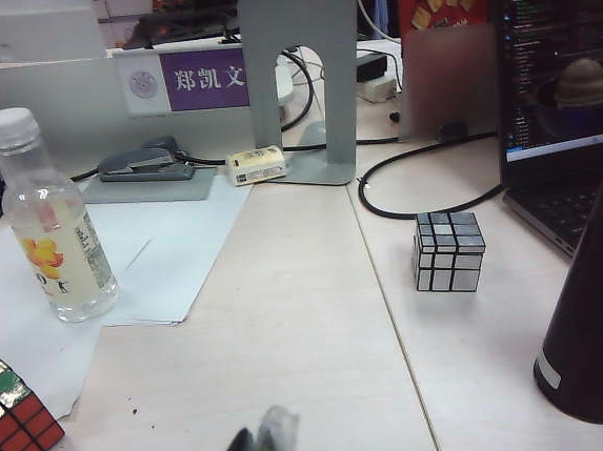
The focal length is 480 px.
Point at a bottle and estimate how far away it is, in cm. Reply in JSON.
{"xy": [48, 223], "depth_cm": 41.4}
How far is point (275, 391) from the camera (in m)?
0.396
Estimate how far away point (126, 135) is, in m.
0.705
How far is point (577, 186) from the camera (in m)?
0.582
